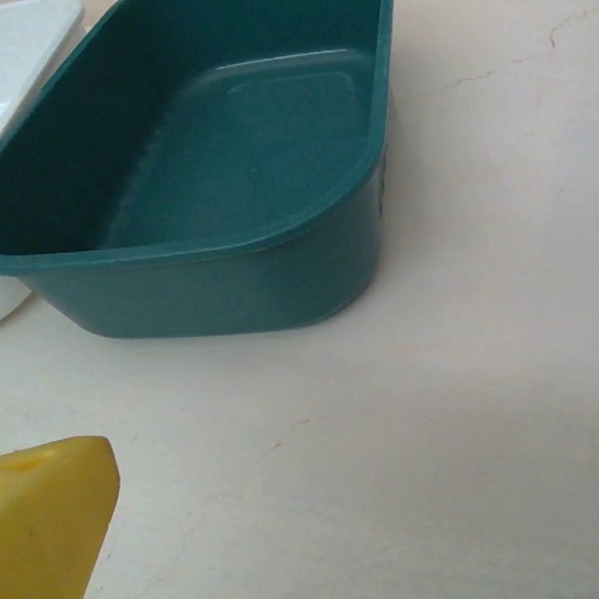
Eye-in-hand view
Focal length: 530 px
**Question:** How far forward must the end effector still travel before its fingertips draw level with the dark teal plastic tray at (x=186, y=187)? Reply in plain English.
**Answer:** Close to 20.3 centimetres.

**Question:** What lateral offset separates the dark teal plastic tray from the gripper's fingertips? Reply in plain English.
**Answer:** 10.1 centimetres left or so.

